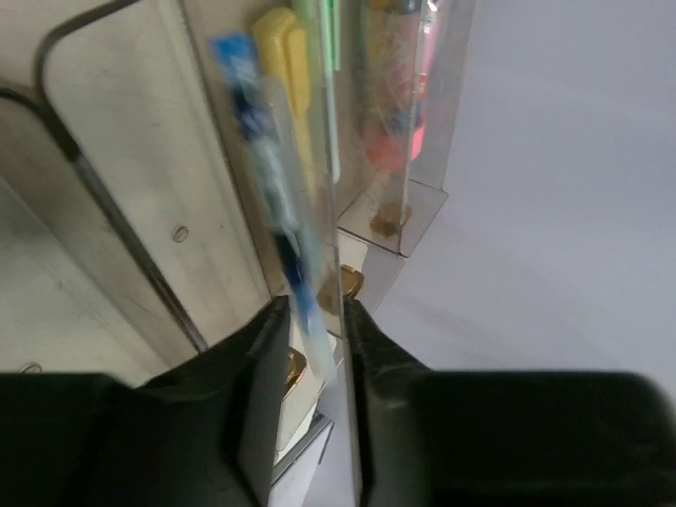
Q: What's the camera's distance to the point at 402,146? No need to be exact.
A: 29 cm
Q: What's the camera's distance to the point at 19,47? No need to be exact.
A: 11 cm
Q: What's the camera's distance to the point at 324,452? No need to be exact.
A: 65 cm
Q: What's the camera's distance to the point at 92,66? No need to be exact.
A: 13 cm
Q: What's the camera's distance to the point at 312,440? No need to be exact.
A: 58 cm
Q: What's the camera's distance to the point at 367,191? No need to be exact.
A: 34 cm
